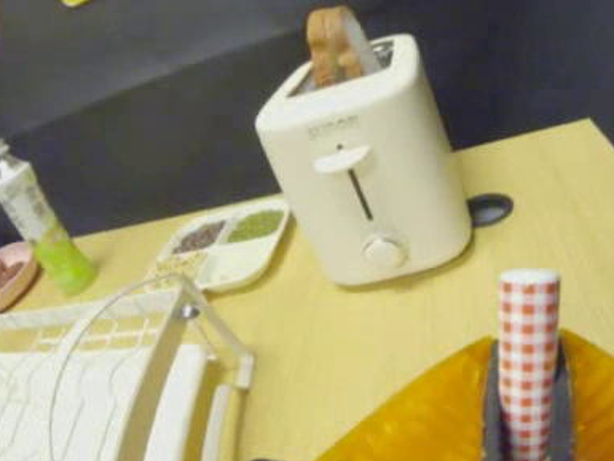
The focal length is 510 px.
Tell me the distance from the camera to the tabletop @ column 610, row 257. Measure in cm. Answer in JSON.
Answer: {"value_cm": 29.9}
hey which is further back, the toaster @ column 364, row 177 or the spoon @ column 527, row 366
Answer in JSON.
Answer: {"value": "toaster"}
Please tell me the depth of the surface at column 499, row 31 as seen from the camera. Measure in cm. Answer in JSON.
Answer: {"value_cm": 56.3}
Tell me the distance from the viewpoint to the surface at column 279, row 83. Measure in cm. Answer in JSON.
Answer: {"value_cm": 66.4}
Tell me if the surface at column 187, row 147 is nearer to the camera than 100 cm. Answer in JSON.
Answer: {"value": true}
